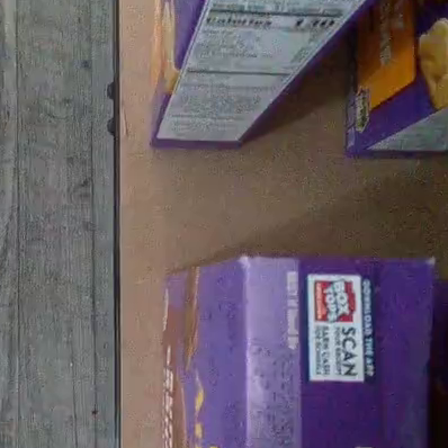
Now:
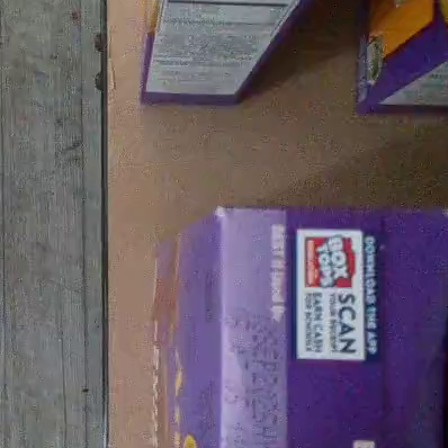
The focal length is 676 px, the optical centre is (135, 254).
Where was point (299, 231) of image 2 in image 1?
[309, 276]
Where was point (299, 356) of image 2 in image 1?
[311, 378]
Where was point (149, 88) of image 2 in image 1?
[160, 135]
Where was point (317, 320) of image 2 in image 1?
[325, 348]
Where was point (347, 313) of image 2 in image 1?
[349, 343]
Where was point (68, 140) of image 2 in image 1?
[79, 177]
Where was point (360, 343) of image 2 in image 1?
[360, 368]
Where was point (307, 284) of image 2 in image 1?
[317, 319]
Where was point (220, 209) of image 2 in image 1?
[244, 258]
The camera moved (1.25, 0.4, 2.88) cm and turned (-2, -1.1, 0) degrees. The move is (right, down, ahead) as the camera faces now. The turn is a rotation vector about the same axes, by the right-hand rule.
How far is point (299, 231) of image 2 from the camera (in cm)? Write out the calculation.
Match in image 1: (309, 276)
Lens distortion: small
Without the rotation = (309, 276) rotated by (2, 1.1, 0) degrees = (323, 252)
Parallax in x = 323 − 299 = 24 px
Pixels from centre = 323 − 135 = 188 px
Depth = (focal length × move right − pixels from centre × move ahead) ÷ parallax = (676 × 1.25 − 188 × 2.88) ÷ 24 = (845 − 541.44) ÷ 24 = 303.56 ÷ 24 = 12.6 cm
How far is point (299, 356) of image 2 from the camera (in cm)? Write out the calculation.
Match in image 1: (311, 378)
Lens distortion: small
Without the rotation = (311, 378) rotated by (2, 1.1, 0) degrees = (324, 354)
Parallax in x = 324 − 299 = 25 px
Pixels from centre = 324 − 135 = 189 px
Depth = (focal length × move right − pixels from centre × move ahead) ÷ parallax = (676 × 1.25 − 189 × 2.88) ÷ 25 = (845 − 544.32) ÷ 25 = 300.68 ÷ 25 = 12.0 cm
